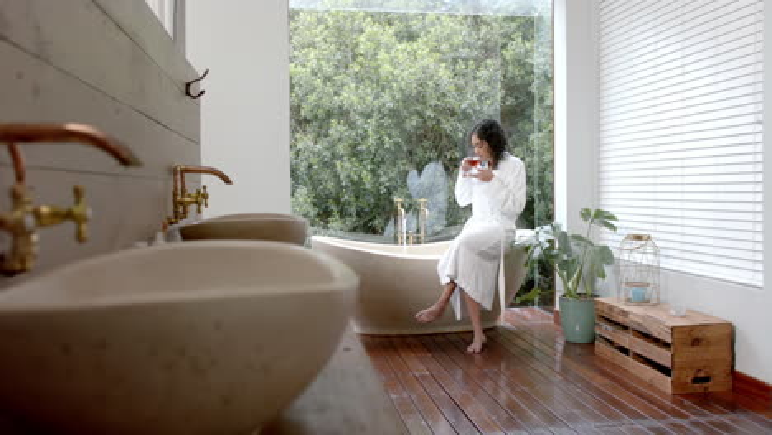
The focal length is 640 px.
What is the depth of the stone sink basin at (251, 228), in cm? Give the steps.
Endpoints: (182, 225), (309, 230)
True size ≈ 27.2 cm
Size in pixels = √((309 - 182)² + (230 - 225)²) = 127 px
Depth = focal length × true size / size in pixels = 640 × 27.2 / 127 = 137.1 cm
